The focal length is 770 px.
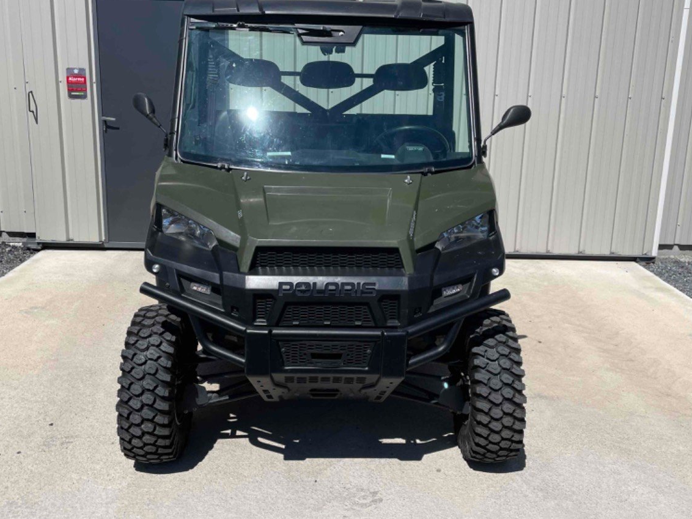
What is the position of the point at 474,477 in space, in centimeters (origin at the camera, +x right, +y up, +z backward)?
(62, -106, -373)

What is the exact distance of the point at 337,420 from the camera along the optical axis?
4.23m

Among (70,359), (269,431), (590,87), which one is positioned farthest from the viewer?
(590,87)

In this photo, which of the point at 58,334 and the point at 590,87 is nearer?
the point at 58,334

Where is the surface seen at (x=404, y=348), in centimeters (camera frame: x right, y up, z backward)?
(24, -37, -322)

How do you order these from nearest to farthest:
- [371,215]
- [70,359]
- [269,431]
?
[371,215] < [269,431] < [70,359]

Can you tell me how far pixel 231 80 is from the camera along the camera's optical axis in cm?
388

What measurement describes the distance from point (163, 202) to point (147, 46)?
3985 millimetres

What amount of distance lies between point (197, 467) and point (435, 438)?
4.11 ft

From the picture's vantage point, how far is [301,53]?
3892 millimetres

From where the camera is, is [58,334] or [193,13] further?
[58,334]

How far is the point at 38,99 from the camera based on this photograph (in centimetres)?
703

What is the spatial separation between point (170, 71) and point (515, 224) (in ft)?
11.8

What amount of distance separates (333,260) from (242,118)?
104 centimetres

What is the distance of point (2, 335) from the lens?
5.26 m

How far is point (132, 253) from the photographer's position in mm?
7368

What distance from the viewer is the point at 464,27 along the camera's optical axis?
13.1ft

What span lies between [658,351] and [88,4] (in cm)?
559

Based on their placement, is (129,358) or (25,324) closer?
(129,358)

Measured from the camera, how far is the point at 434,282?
10.9 feet

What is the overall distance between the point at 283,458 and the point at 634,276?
469 centimetres

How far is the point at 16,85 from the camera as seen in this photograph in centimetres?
701

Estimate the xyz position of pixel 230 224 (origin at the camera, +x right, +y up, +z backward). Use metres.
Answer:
(-0.50, 0.15, -3.32)
